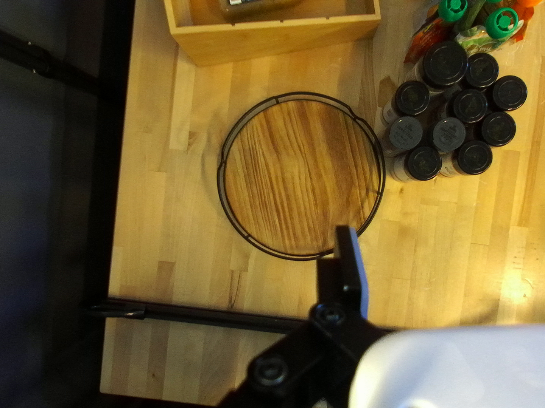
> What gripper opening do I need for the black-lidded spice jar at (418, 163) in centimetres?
About 3.9cm.
